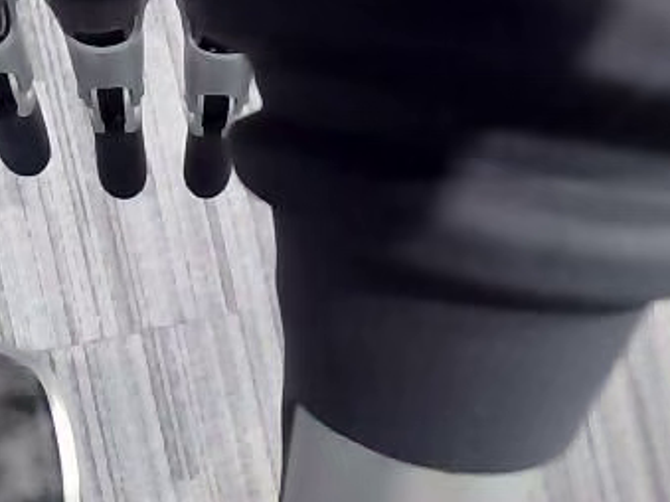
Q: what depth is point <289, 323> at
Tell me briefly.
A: In this image, the depth of point <289, 323> is roughly 2.9 in.
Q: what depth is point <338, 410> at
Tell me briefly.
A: In this image, the depth of point <338, 410> is roughly 2.8 in.
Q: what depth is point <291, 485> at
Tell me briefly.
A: In this image, the depth of point <291, 485> is roughly 3.3 in.
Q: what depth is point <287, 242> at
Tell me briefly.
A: In this image, the depth of point <287, 242> is roughly 2.6 in.
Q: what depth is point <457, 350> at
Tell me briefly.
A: In this image, the depth of point <457, 350> is roughly 2.5 in.
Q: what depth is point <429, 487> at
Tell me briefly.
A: In this image, the depth of point <429, 487> is roughly 2.9 in.
